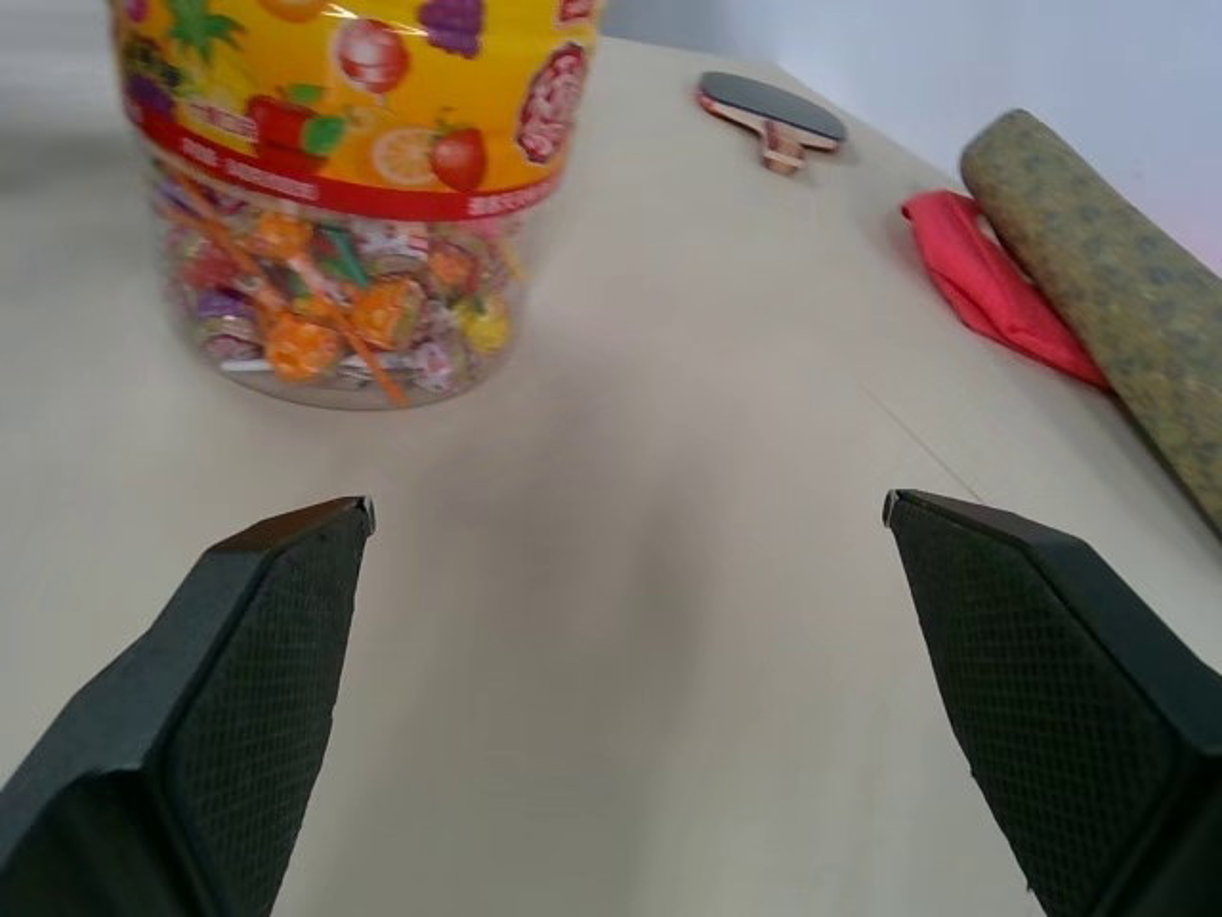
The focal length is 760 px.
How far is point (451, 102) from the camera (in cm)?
18.4
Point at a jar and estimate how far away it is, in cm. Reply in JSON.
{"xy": [358, 157], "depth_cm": 18.5}
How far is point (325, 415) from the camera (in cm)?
23.8
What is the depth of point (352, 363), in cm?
22.3
